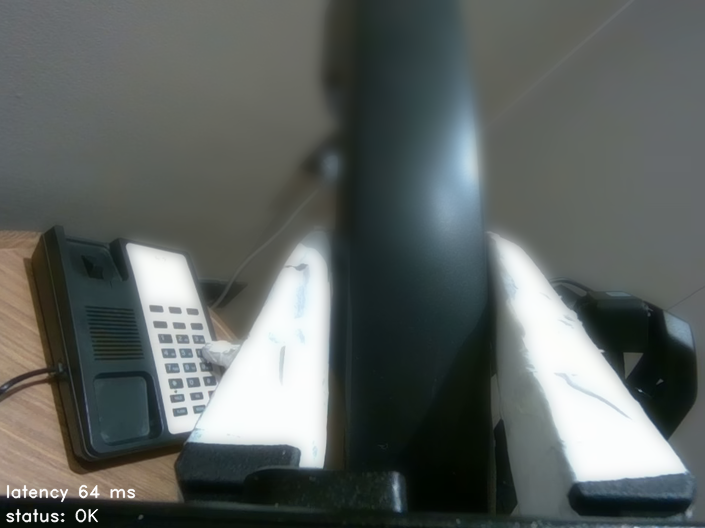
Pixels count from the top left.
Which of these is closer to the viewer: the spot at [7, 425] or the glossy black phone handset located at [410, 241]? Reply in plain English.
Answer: Between the spot at [7, 425] and the glossy black phone handset located at [410, 241], the one closer to the camera is the glossy black phone handset located at [410, 241].
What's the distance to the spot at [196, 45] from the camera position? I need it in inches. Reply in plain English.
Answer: Seen from the camera, the spot at [196, 45] lies at a depth of 19.3 inches.
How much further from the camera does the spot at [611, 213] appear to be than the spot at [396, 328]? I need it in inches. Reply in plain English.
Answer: The additional distance from the camera to the spot at [611, 213], beyond the spot at [396, 328], is 28.0 inches.
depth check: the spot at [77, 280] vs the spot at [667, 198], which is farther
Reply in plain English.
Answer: Between the spot at [77, 280] and the spot at [667, 198], the more distant from the lens is the spot at [667, 198].
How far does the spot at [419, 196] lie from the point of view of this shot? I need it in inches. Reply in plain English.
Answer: The distance from the camera to the spot at [419, 196] comes out to 4.3 inches.
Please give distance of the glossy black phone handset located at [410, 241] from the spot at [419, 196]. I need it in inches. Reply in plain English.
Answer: distance from the glossy black phone handset located at [410, 241] to the spot at [419, 196] is roughly 0.5 inches
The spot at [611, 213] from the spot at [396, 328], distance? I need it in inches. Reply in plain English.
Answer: Between the spot at [611, 213] and the spot at [396, 328], the distance is 33.1 inches.
